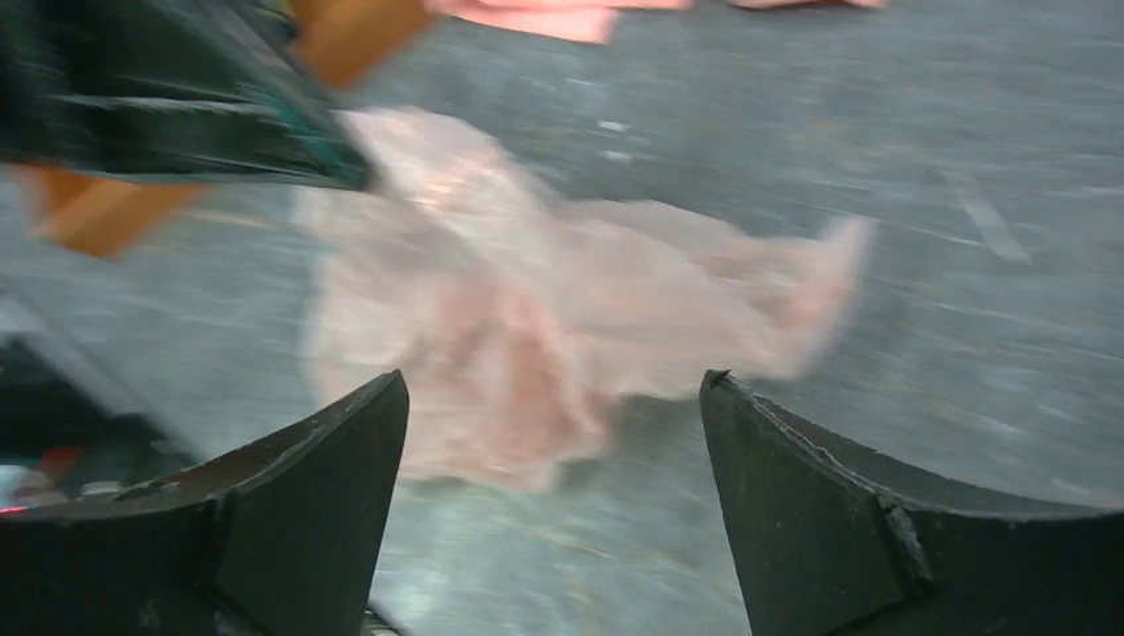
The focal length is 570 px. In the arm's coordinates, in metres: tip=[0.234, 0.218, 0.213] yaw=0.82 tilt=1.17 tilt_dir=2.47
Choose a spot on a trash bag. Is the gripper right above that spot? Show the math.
Trash bag: pixel (158, 93)
Where the gripper would land: (625, 437)
Error right in the picture ~ -0.108 m
Error up in the picture ~ 0.082 m
Picture right, in the arm's axes = (cos(yaw), sin(yaw)) = (cos(0.82), sin(0.82)) = (0.682, 0.731)
Picture up, in the arm's axes = (-sin(yaw), cos(yaw)) = (-0.731, 0.682)
Move = error right * picture right + error up * picture up = -0.108 * (0.682, 0.731) + 0.082 * (-0.731, 0.682) = (-0.134, -0.023) m
Target = tip + move = (0.234, 0.218) + (-0.134, -0.023) = (0.100, 0.195) m
Distance to move = sqrt((-0.134)**2 + (-0.023)**2) = 0.136 m
Lined up (within 0.02 m)? 0.136 >= 0.02, so no
